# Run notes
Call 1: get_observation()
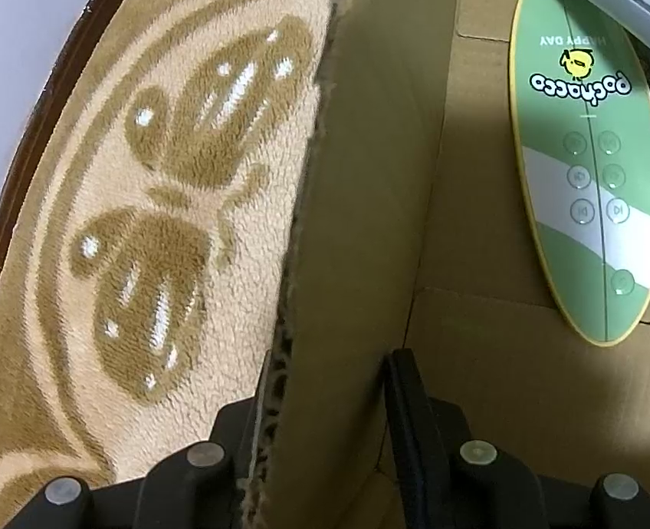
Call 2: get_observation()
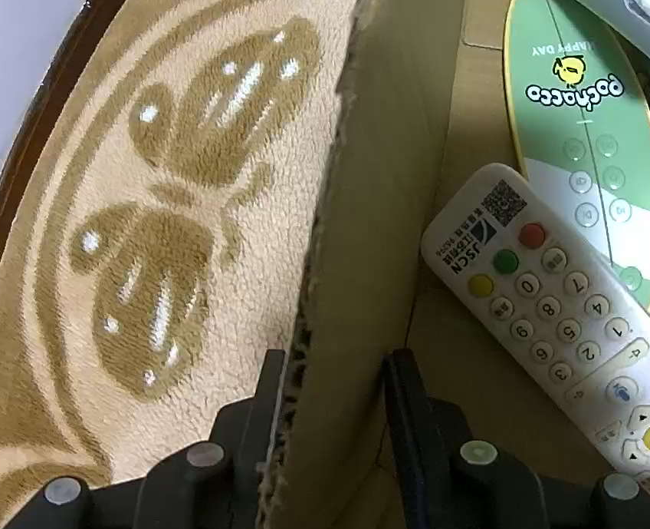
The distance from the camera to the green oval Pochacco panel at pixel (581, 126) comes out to 15 cm.
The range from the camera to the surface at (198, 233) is 21 cm.
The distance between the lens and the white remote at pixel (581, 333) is 12 cm.
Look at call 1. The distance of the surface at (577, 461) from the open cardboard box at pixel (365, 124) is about 13 cm.
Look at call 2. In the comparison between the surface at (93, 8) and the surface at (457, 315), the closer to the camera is the surface at (457, 315).
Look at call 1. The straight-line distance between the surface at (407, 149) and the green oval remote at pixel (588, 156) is 7 cm.
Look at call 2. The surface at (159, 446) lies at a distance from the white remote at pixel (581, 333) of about 18 cm.
